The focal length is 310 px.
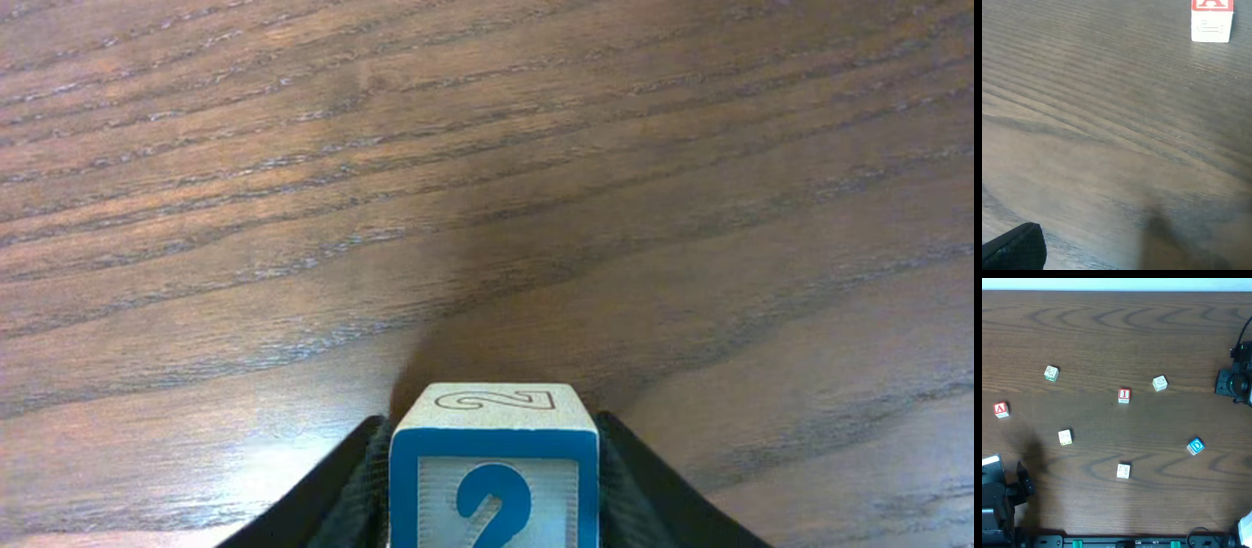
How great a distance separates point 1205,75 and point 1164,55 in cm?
3.7

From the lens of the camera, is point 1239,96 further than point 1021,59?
No

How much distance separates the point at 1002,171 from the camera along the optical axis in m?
0.21

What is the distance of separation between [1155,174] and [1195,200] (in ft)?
0.10

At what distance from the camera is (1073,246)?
18.3cm

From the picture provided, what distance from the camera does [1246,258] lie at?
15.8 centimetres

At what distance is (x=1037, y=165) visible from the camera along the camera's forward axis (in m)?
0.21

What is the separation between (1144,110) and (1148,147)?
1.14 inches

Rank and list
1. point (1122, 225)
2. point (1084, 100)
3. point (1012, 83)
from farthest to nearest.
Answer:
1. point (1012, 83)
2. point (1084, 100)
3. point (1122, 225)

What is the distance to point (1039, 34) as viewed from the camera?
0.27 meters

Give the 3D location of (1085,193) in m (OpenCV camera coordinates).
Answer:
(-0.018, 0.036, 0.196)

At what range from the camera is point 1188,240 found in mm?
169

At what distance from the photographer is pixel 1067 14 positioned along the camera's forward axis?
0.900 ft

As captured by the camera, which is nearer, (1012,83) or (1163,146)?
(1163,146)

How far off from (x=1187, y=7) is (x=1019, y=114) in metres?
0.16

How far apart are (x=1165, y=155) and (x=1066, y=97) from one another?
0.286ft

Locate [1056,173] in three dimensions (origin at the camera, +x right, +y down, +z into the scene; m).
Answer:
(-0.037, 0.025, 0.207)

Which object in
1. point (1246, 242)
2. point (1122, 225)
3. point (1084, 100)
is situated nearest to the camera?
point (1246, 242)

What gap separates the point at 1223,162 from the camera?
185mm

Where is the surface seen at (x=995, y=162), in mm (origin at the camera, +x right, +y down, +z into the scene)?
(-77, 18, 219)

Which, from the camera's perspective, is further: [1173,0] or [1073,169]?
[1173,0]

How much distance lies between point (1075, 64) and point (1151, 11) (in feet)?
0.26

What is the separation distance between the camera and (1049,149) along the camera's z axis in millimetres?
216
